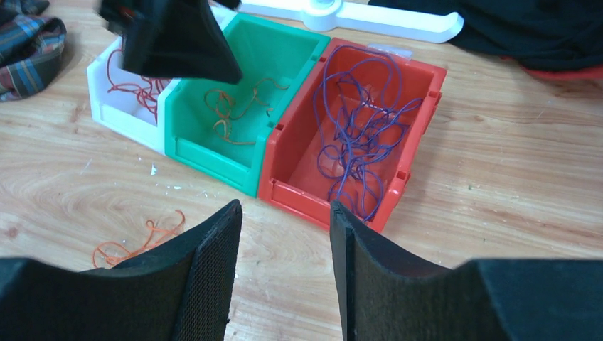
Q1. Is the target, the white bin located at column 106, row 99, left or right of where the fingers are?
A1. Left

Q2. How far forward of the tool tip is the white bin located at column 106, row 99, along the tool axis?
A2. ~8.5 inches

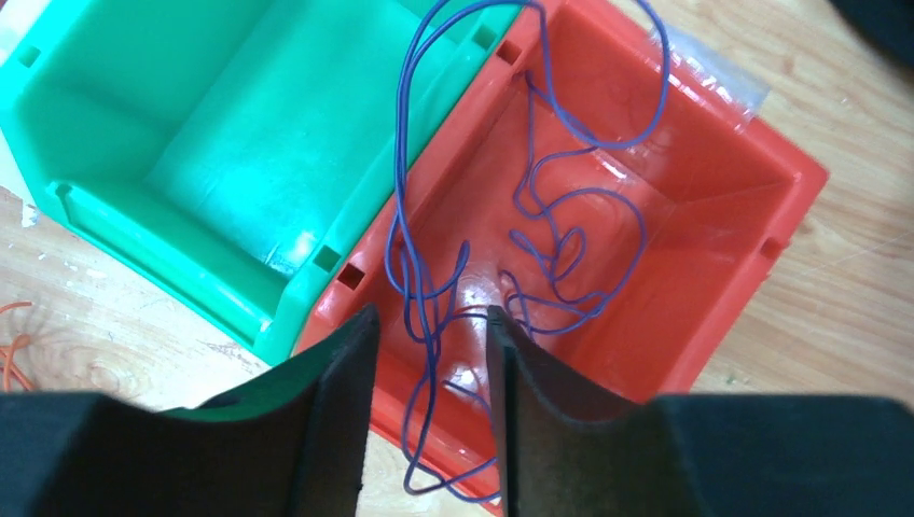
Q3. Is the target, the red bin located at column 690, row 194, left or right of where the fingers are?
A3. Right

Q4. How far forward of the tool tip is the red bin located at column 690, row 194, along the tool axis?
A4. ~3.0 inches

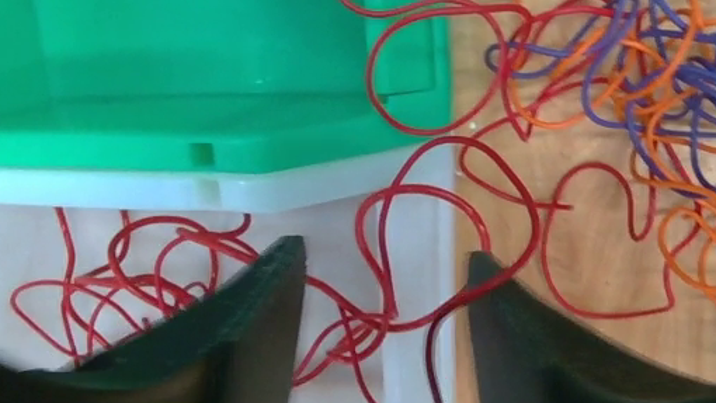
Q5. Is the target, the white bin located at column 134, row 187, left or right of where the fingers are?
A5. Left

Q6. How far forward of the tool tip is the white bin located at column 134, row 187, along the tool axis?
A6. ~0.8 inches

